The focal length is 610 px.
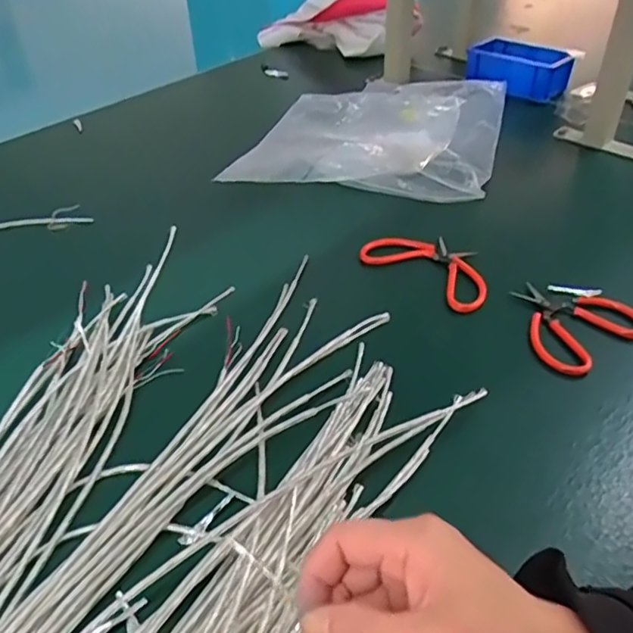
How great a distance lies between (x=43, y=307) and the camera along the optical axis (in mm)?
707

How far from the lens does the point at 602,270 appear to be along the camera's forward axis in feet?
2.737

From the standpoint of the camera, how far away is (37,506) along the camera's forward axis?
1.350ft

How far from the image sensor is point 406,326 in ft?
1.807

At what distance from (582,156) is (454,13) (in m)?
0.477

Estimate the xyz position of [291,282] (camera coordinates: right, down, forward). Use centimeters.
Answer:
(-2.4, -3.2, 58.3)

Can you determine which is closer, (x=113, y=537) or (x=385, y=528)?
(x=385, y=528)

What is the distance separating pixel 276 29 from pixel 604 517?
103.8 centimetres

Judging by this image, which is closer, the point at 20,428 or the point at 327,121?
the point at 20,428

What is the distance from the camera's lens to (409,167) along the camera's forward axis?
0.697 meters

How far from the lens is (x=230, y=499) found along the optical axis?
41.0 centimetres

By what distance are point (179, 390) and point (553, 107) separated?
0.681m

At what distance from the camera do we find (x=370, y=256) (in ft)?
2.020

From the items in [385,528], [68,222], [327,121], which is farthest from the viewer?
[327,121]

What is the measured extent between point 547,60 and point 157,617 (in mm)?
838

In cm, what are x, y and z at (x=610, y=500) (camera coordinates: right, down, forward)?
(19.4, 12.2, 40.0)

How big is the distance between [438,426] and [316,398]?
0.310 ft

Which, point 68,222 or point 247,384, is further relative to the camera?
point 68,222

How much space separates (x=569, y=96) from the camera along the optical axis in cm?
83.8

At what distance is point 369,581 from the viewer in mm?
277

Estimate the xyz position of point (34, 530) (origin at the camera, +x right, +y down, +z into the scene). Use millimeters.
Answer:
(-186, 141, 399)

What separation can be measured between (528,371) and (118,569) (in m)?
0.340

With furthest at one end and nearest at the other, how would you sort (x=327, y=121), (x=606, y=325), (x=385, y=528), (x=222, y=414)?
(x=327, y=121)
(x=606, y=325)
(x=222, y=414)
(x=385, y=528)
